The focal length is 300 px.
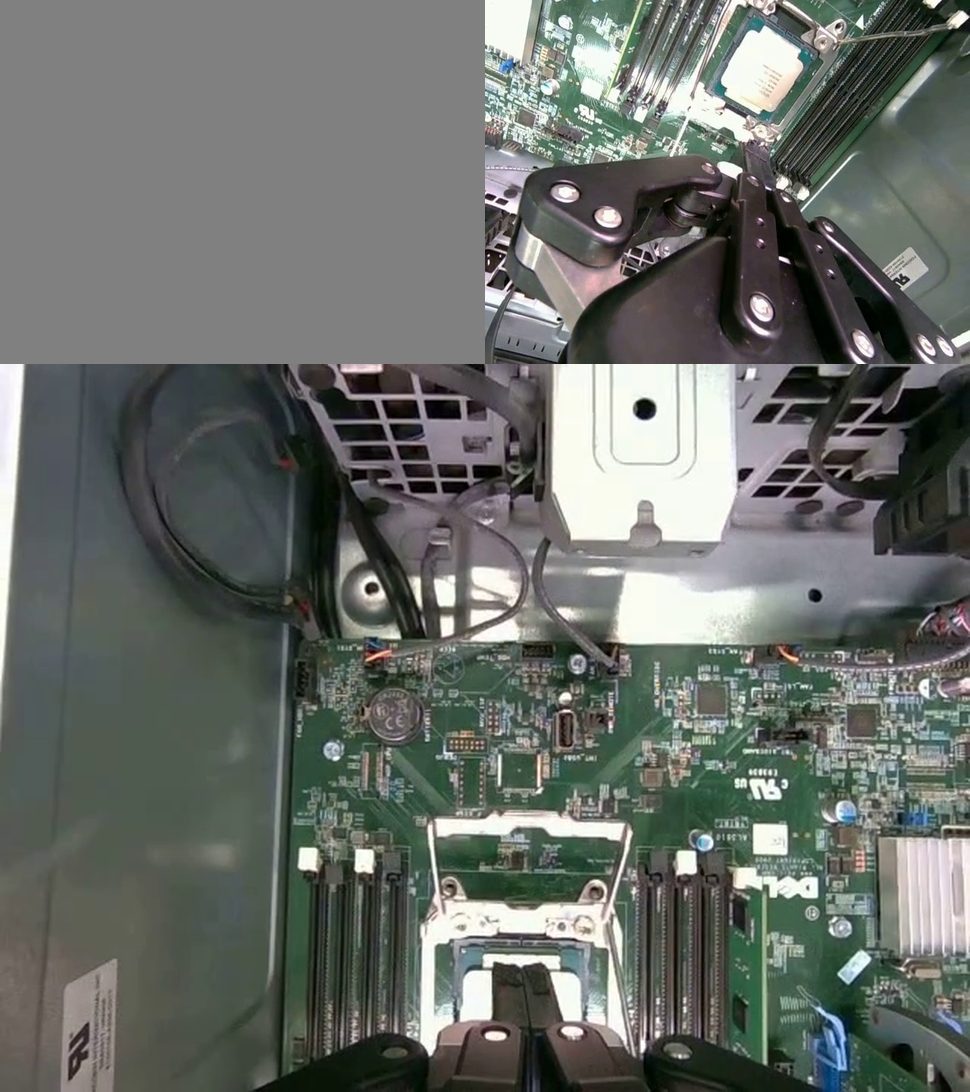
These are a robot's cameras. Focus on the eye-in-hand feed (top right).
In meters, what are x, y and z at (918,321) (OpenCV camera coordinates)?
(0.057, 0.042, 0.088)

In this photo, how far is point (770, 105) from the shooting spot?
0.205 metres

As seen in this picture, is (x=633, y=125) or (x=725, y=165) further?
(x=633, y=125)

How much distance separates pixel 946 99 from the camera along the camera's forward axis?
177mm

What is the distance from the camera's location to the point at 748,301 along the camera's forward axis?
6.3cm

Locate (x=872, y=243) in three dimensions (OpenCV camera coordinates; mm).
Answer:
(85, 37, 176)

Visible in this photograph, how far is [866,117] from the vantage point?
21.7 cm

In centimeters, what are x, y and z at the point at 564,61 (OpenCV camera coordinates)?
(-10.8, -7.8, 19.6)

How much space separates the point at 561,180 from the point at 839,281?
0.079 metres

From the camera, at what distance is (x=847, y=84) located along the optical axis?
0.203 metres

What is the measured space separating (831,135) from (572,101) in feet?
0.627

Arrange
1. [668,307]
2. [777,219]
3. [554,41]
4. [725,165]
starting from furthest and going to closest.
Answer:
[554,41]
[725,165]
[777,219]
[668,307]

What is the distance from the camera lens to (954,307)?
0.407ft

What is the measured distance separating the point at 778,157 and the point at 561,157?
0.172 metres

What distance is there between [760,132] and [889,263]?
0.384 ft

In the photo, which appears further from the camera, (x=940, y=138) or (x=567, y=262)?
(x=940, y=138)

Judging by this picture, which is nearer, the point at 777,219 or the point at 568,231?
the point at 568,231

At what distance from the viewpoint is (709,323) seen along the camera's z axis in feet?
0.203

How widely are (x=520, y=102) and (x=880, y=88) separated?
25.3 centimetres

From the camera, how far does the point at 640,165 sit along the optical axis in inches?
3.84

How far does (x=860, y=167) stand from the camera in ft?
0.704

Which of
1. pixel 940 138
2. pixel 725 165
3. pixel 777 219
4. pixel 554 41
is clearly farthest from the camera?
pixel 554 41

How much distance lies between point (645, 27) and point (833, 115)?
0.139 metres
